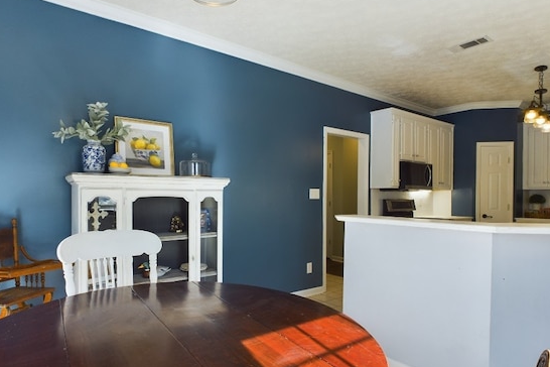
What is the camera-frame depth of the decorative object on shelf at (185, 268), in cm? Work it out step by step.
Edges: (179, 267), (208, 267)
Actual size parallel to the image plane: about 23.0 cm
Size in the image = 208 - 179 = 29 px
Focal length: about 340 px
Distance from the camera = focal length * actual size / size in the image = 340 * 23.0 / 29 = 269.7 cm
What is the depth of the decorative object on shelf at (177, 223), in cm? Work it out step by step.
Edges: (177, 213), (177, 233)
Actual size parallel to the image plane: about 15.7 cm
Size in the image = 233 - 213 = 20 px
Distance from the camera = focal length * actual size / size in the image = 340 * 15.7 / 20 = 266.9 cm
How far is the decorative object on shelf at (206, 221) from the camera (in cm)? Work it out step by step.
Edges: (205, 208), (206, 231)
Actual size parallel to the image plane: about 19.6 cm
Size in the image = sqrt((206 - 205)^2 + (231 - 208)^2) = 23 px
Distance from the camera = focal length * actual size / size in the image = 340 * 19.6 / 23 = 289.7 cm
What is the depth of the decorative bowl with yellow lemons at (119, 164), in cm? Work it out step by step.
Edges: (107, 168), (130, 169)
Actual size parallel to the image plane: about 16.3 cm
Size in the image = sqrt((130 - 107)^2 + (169 - 168)^2) = 23 px
Distance from the camera = focal length * actual size / size in the image = 340 * 16.3 / 23 = 241.0 cm
